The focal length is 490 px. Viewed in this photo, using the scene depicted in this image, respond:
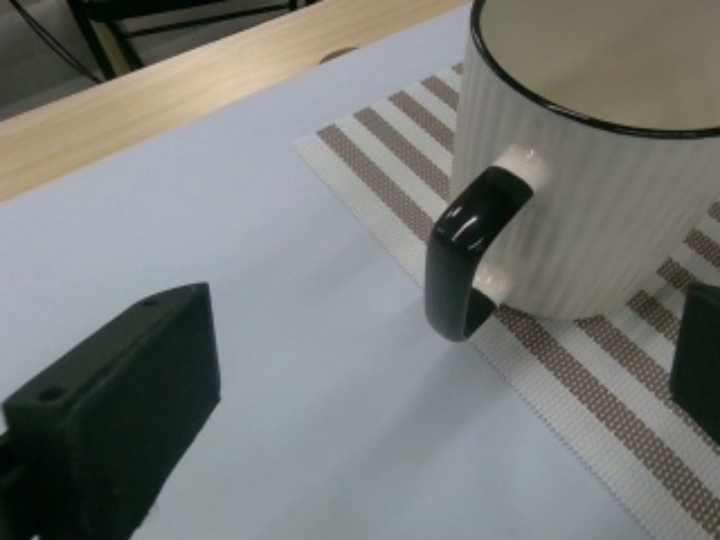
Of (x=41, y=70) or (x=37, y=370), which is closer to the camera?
(x=37, y=370)

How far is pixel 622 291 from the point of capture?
0.166 metres

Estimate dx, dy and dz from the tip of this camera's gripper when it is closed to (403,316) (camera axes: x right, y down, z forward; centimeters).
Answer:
(0.0, 1.1, 8.1)

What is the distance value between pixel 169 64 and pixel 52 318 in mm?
200

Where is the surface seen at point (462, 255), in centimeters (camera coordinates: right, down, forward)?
(2.4, -0.3, 11.2)

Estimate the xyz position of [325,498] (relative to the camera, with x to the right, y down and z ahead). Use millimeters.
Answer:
(-11, 74, 160)

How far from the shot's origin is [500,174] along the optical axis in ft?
0.392

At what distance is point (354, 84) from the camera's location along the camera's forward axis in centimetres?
27.6

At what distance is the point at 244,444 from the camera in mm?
172

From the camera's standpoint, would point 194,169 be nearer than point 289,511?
No

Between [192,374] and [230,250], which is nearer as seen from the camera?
[192,374]

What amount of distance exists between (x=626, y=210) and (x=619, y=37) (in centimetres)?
8.2

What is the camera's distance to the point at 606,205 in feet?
0.409

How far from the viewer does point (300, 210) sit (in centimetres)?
22.8

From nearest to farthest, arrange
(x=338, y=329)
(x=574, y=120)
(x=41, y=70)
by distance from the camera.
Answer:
(x=574, y=120) → (x=338, y=329) → (x=41, y=70)

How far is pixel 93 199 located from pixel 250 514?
16.6 cm

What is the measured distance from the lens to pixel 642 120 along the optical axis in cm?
17.7

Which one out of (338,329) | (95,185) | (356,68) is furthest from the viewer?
(356,68)

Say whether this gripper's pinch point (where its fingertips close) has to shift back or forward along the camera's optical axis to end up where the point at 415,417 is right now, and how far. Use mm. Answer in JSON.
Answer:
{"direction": "forward", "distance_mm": 59}

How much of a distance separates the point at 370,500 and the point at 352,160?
154 millimetres

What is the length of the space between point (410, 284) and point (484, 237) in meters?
0.090

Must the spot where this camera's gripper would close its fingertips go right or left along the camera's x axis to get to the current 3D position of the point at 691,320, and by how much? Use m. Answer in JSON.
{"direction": "right", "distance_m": 0.034}

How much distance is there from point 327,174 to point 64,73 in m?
1.574

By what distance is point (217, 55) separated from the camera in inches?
13.16

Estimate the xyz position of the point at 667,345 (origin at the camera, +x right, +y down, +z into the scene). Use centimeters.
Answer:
(11.8, 2.9, 17.8)

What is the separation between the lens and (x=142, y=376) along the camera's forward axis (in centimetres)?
7.2

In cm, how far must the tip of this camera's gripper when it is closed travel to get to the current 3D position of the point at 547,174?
4.5
